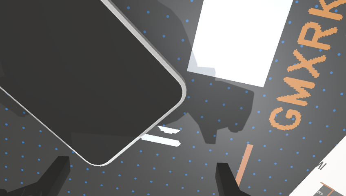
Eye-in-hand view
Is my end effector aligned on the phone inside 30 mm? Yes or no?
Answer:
no
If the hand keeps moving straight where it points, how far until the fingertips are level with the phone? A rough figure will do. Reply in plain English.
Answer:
The axial distance from the jaws to the phone is 14 mm.
